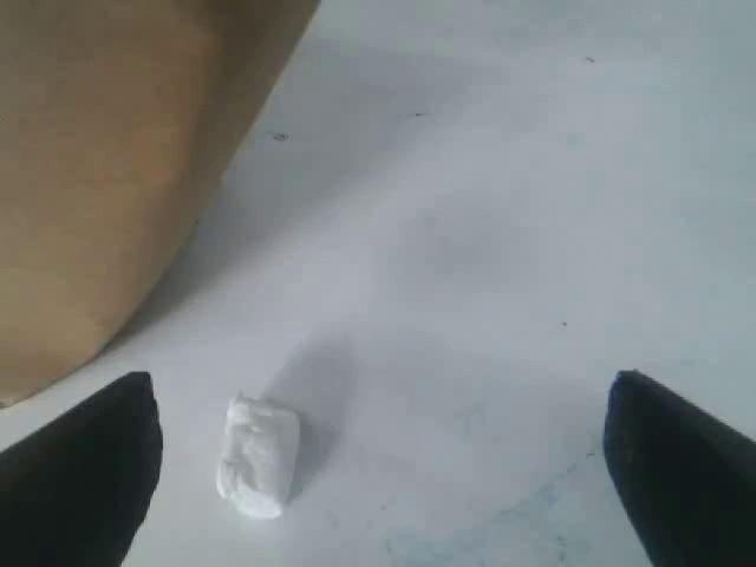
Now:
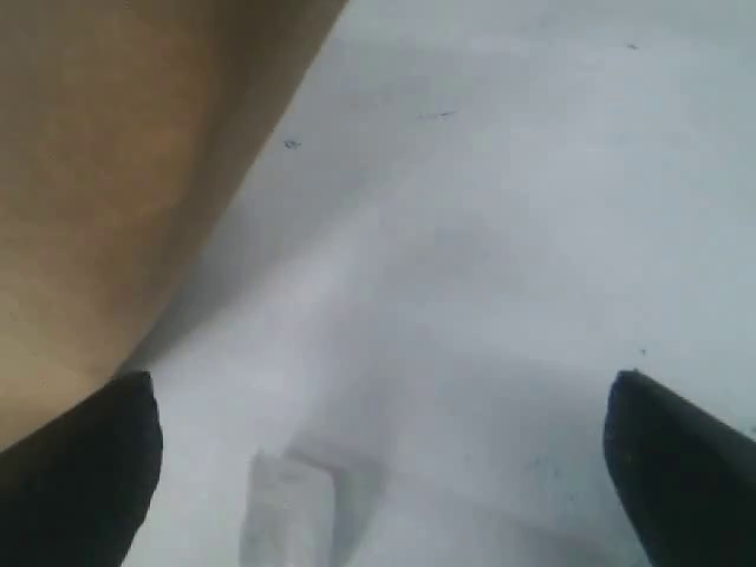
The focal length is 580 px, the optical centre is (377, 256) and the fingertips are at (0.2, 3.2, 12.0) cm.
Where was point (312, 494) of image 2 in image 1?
[279, 426]
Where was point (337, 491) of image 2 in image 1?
[301, 430]
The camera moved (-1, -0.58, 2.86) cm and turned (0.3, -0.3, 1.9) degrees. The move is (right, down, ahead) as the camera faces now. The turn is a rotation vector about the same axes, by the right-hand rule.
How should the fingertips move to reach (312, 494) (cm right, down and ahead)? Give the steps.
Same point in image 1: (279, 426)
Lens distortion: small
Corrected for the turn = (279, 426) rotated by (-0.3, 0.3, -1.9) degrees = (288, 432)
Parallax in y = 432 - 494 = -62 px
Pixels from centre = 432 - 256 = 176 px
Depth = (focal length * move down - pixels from centre * move ahead) / parallax = (580 * (-0.58) - 176 * 2.86) / (-62) = (-336.4 - 503.36) / (-62) = -839.76 / (-62) = 13.5 cm
Right of the camera = (x - centre x) * depth / focal length = (312 - 377) * 13.5 / 580 = -1.5 cm
Down from the camera = (y - centre y) * depth / focal length = (494 - 256) * 13.5 / 580 = 5.5 cm
Offset = (right, down, depth) - fingertips = (-1.5, 5.5, 13.5) - (0.2, 3.2, 12.0) = (-1.7, 2.3, 1.5) cm
Is that point where the fingertips would close? no
